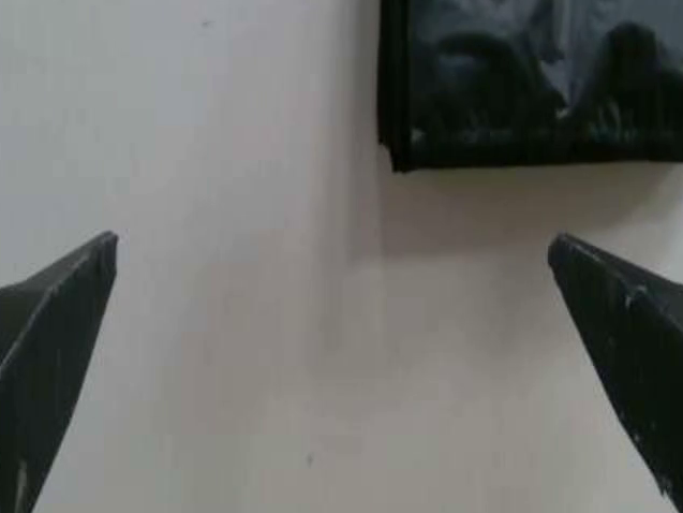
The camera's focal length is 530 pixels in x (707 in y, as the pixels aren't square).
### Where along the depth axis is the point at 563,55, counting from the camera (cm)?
From where the picture was taken, the point at 563,55 is about 40.4 centimetres away.

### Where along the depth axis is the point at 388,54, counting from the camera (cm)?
From where the picture was taken, the point at 388,54 is about 40.6 centimetres away.

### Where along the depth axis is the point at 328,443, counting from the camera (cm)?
From where the picture was taken, the point at 328,443 is about 54.1 centimetres away.

